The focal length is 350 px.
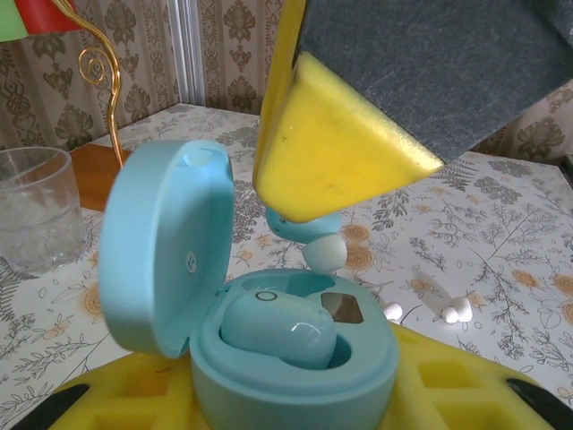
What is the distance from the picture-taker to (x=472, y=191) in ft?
1.529

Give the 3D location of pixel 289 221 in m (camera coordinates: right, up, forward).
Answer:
(0.000, -0.002, 0.089)

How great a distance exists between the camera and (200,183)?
86 millimetres

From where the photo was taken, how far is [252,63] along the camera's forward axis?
2.305 ft

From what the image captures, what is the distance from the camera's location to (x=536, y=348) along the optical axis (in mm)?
263

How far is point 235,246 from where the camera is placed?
35.0cm

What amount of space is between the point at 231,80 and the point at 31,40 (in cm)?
36.0

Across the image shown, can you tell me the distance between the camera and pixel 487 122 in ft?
0.214

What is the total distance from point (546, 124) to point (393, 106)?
0.664m

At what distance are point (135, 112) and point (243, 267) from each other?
1.559ft

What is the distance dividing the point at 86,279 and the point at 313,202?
0.296m

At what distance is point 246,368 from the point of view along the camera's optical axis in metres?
0.053

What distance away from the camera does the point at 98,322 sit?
26.8cm

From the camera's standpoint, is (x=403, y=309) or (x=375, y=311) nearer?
(x=375, y=311)

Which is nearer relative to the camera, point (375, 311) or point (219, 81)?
point (375, 311)

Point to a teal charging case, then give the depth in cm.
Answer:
[295, 382], 5.0 cm

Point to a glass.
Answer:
(36, 210)

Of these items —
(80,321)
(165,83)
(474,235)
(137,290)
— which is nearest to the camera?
(137,290)

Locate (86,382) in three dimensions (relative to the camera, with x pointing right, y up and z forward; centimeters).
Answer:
(-3.7, -3.0, 6.2)
